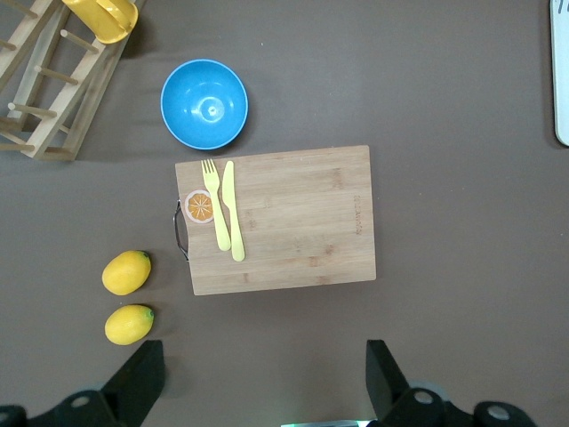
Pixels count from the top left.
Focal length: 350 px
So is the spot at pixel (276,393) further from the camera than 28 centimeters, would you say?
yes
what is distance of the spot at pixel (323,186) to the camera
58.8 centimeters
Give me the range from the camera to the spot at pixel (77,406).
10.1 centimeters
